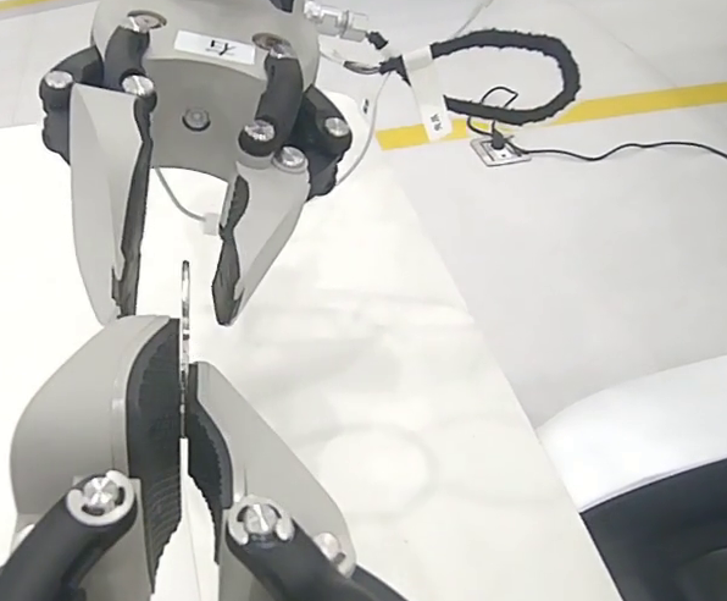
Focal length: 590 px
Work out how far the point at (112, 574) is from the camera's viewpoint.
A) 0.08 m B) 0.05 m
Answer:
A
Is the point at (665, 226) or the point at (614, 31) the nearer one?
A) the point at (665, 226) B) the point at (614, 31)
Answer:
A
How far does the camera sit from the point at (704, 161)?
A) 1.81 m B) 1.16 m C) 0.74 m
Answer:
A
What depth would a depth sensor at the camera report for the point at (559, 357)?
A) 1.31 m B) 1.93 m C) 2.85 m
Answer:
A
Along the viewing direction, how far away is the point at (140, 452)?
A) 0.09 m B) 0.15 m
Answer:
A
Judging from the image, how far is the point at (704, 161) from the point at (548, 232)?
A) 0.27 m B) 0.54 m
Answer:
B
